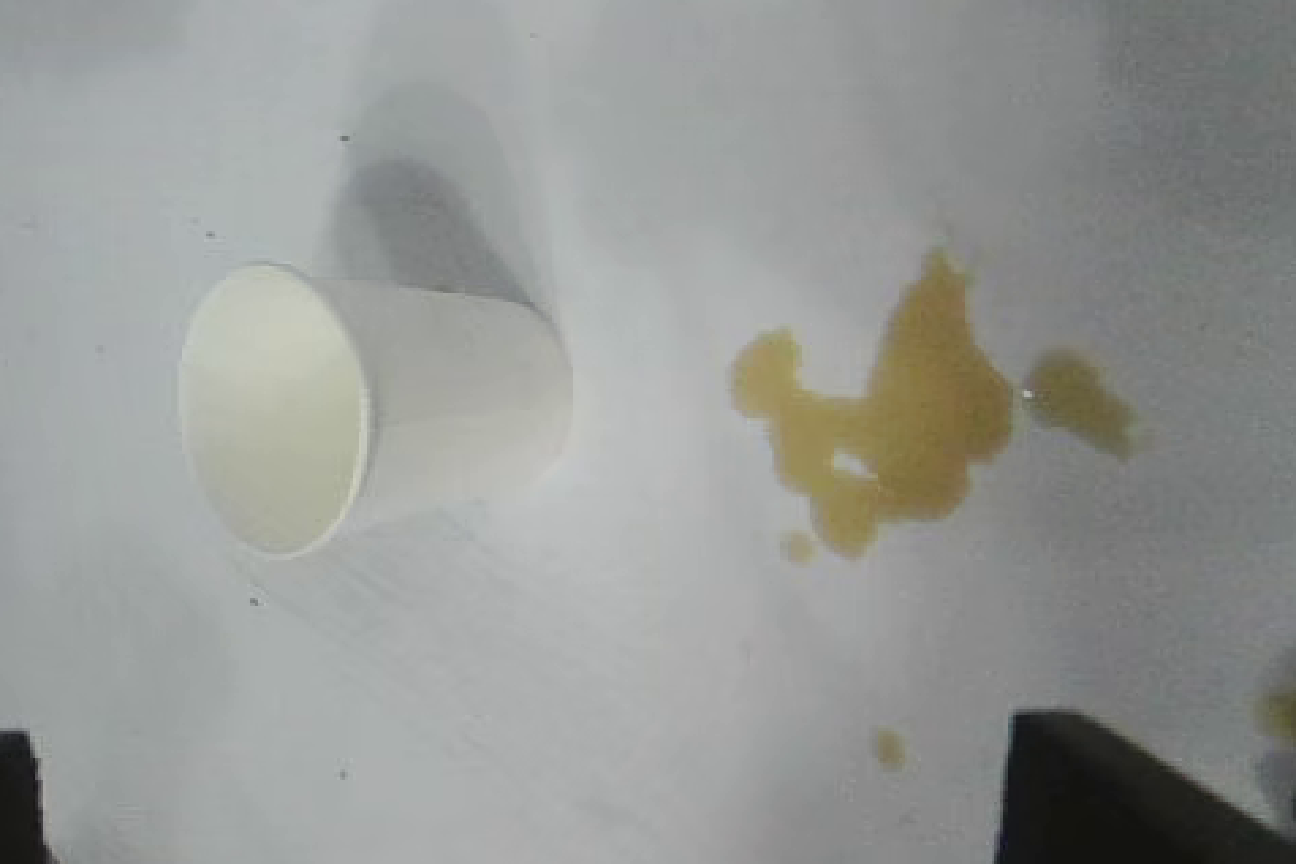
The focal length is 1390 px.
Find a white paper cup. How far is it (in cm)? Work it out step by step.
Pixel: (289, 444)
Endpoints: (183, 410), (569, 410)
Size in pixels = 569 - 183 = 386 px
Real size ≈ 9.7 cm
Distance = focal length × real size / size in pixels = 1390 × 9.7 / 386 = 34.9 cm
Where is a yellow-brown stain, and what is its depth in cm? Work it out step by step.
Pixel: (930, 417)
Endpoints: (778, 463), (987, 359)
Size in pixels = √((987 - 778)² + (463 - 359)²) = 233 px
Real size ≈ 5.3 cm
Distance = focal length × real size / size in pixels = 1390 × 5.3 / 233 = 31.6 cm
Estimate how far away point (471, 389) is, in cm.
32.6
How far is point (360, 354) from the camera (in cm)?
29.7
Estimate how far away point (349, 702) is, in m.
0.438
